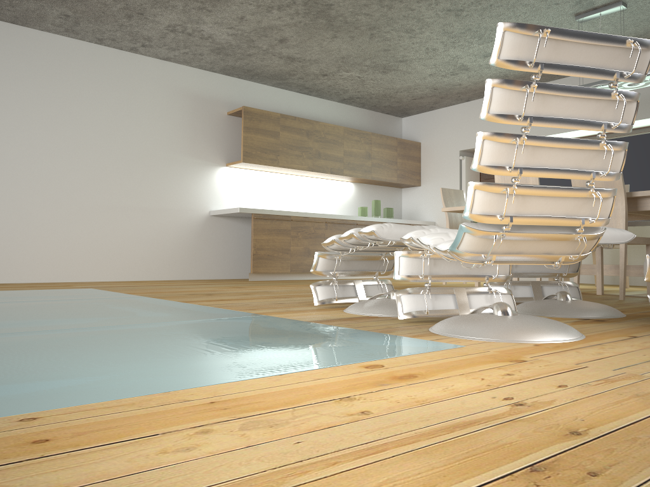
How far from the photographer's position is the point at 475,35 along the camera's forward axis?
5.50m

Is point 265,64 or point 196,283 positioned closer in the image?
point 196,283

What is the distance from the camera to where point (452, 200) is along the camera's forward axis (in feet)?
19.7

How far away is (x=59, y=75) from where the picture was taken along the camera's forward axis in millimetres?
5574

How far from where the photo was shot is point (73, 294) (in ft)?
12.6

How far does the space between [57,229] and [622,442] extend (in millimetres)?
5597

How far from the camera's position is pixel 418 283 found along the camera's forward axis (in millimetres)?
5977

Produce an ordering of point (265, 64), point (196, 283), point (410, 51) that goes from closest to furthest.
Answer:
1. point (196, 283)
2. point (410, 51)
3. point (265, 64)

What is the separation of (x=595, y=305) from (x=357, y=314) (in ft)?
3.79

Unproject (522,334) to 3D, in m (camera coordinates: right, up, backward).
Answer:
(0.65, -0.35, -1.85)

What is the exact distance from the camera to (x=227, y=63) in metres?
6.37

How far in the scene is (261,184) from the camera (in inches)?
277

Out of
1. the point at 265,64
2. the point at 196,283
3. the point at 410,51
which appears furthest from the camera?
the point at 265,64

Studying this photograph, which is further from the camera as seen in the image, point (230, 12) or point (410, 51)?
point (410, 51)

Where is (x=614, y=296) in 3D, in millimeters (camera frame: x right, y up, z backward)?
(2162, -522, -4206)

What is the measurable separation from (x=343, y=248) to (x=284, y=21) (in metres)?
3.08

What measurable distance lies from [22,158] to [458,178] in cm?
538

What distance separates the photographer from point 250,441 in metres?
0.83

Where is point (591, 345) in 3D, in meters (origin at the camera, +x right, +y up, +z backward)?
(0.84, -0.38, -1.77)

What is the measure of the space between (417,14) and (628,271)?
9.26 feet

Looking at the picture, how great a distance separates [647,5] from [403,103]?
140 inches

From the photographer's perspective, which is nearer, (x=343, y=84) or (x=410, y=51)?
(x=410, y=51)

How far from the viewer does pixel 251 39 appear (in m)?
5.65
